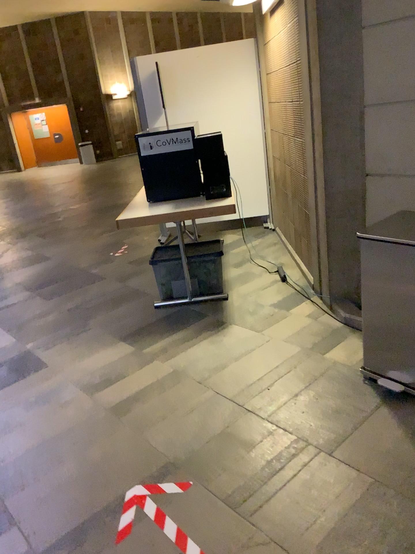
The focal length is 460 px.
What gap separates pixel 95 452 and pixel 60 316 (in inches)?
68.7

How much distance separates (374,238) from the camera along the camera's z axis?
206 cm

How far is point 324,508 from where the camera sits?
164cm

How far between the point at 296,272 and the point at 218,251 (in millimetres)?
697

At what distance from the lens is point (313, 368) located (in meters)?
2.47

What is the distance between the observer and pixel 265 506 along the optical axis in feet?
5.52

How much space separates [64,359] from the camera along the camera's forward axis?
294 centimetres

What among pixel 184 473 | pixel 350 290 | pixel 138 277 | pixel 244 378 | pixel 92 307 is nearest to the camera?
pixel 184 473

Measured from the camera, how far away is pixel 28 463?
207 cm

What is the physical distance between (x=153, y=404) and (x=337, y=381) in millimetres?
944

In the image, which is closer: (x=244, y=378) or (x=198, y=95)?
(x=244, y=378)

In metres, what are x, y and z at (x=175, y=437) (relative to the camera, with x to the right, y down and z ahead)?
(-0.14, 0.76, 2.10)

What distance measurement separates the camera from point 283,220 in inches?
177

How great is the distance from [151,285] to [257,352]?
1.54 metres

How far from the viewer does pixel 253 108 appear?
192 inches

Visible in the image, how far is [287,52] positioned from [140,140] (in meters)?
1.23

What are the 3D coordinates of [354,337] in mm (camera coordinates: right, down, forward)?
(868, 390, 2693)

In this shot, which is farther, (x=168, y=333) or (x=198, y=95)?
(x=198, y=95)

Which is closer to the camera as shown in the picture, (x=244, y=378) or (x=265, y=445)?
(x=265, y=445)

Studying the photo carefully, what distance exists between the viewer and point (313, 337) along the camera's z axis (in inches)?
109

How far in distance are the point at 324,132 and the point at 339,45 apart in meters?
0.46

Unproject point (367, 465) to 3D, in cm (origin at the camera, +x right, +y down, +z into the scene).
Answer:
(63, 76, 180)

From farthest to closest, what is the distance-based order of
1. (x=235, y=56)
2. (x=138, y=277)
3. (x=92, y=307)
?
(x=235, y=56)
(x=138, y=277)
(x=92, y=307)
